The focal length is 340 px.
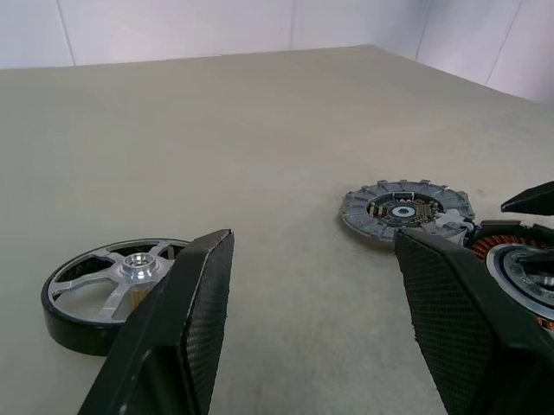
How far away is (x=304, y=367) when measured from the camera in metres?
0.168

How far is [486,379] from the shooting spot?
6.0 cm

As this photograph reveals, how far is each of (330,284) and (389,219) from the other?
7.1cm

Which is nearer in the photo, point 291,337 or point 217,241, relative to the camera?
point 217,241

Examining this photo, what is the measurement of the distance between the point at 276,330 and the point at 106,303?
8.6cm

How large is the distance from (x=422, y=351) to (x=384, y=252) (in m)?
0.160

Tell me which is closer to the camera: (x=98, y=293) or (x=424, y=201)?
(x=98, y=293)

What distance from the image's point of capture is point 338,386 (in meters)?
0.161

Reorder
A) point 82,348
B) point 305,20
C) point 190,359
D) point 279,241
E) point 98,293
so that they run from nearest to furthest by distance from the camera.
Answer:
1. point 190,359
2. point 82,348
3. point 98,293
4. point 279,241
5. point 305,20

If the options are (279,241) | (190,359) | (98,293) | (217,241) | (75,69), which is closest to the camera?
(190,359)

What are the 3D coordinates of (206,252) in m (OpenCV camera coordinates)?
(-0.016, 0.010, 0.078)

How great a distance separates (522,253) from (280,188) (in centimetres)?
17.7

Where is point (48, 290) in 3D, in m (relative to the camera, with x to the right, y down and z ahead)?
(-0.106, 0.037, 0.154)

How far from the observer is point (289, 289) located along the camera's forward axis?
0.205 meters

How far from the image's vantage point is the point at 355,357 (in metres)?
0.173

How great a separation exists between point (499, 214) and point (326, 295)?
0.188 metres

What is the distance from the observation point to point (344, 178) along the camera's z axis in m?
0.313

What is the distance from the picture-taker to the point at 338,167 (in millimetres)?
328

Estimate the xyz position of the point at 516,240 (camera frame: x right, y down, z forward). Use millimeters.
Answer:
(156, 20, 220)

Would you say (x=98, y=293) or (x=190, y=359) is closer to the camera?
(x=190, y=359)

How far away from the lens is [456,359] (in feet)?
0.225

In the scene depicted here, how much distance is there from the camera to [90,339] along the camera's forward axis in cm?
13.6
